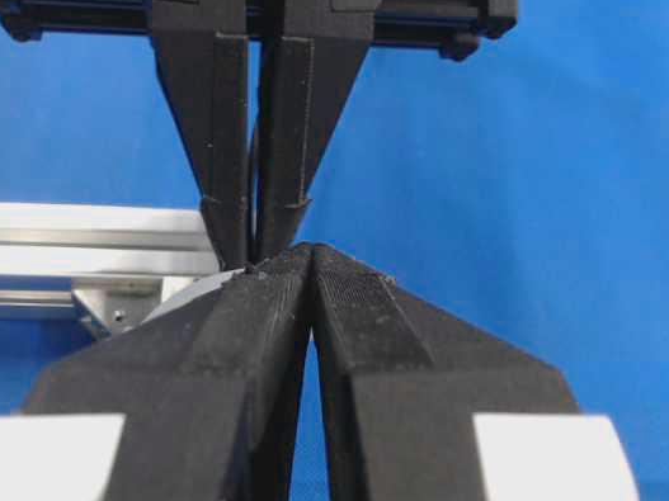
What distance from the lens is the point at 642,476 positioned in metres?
0.27

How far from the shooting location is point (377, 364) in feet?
0.26

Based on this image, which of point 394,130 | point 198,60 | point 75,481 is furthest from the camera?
point 394,130

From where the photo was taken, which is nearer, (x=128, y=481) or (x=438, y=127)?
(x=128, y=481)

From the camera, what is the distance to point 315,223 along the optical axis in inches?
12.32

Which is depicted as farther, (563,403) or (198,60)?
(198,60)

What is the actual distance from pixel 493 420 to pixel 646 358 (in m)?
0.25

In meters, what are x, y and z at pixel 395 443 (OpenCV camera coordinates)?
(0.005, 0.016, 0.066)

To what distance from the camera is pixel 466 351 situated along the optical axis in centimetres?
8.2

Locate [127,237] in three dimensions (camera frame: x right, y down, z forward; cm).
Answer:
(-6.8, -0.4, 26.2)

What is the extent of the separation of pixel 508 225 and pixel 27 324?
18.5 centimetres

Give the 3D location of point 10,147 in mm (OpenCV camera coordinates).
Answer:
(-128, -41, 315)

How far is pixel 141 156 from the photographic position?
0.32m

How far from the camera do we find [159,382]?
73 mm

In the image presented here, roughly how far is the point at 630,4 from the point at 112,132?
281 mm

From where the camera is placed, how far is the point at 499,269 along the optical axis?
0.31 metres

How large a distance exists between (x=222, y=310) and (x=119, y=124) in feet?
0.81

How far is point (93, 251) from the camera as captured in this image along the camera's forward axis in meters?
0.26

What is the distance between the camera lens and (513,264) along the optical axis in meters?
0.31

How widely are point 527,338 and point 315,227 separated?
0.09 metres

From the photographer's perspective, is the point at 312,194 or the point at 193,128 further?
the point at 312,194

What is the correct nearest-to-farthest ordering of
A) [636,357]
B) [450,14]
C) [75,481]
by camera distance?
[75,481] < [450,14] < [636,357]

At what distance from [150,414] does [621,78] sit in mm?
371
